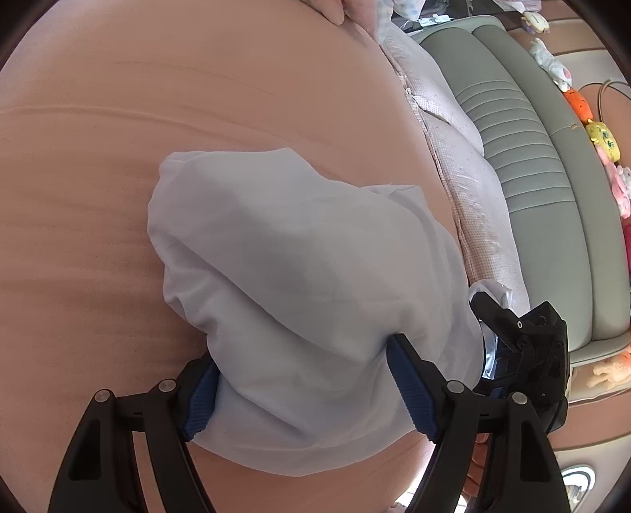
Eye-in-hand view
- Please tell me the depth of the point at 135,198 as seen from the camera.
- It's about 0.101m away.
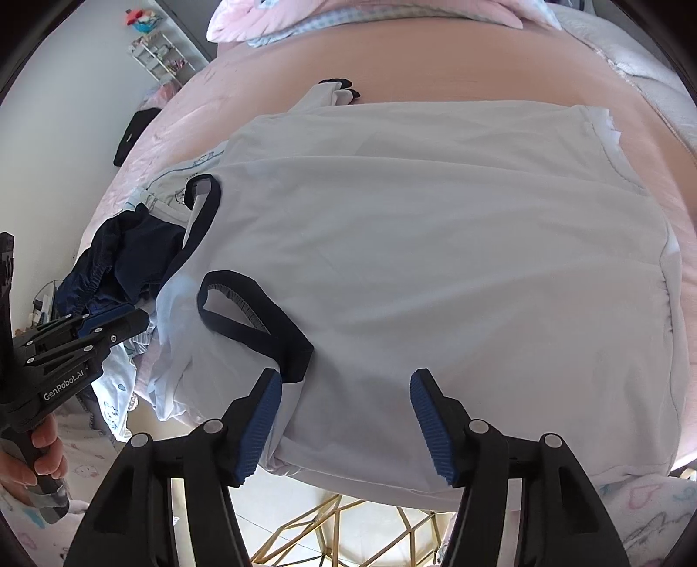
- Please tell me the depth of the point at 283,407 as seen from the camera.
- It's about 0.144m away.
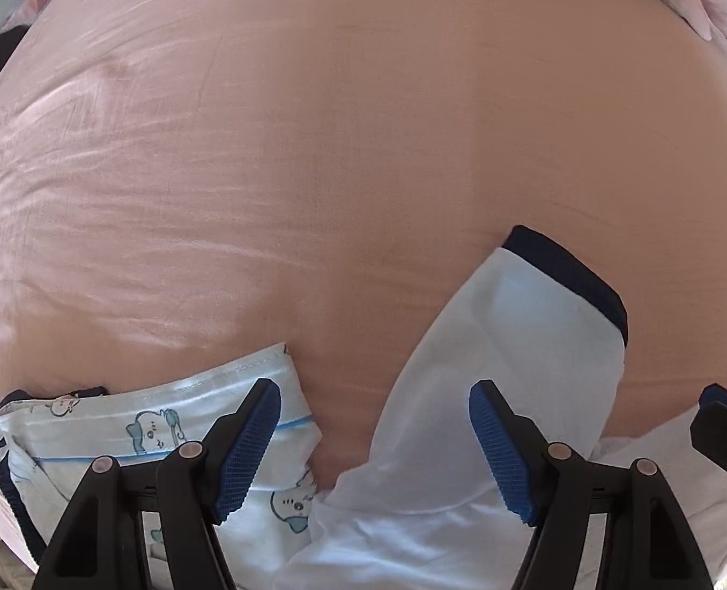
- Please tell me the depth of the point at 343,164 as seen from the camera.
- It's about 0.142m away.
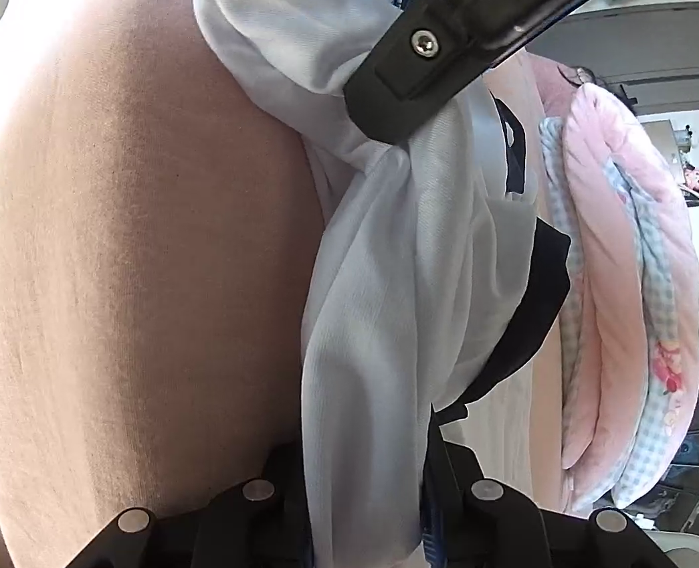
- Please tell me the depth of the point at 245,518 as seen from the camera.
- It's about 0.070m away.
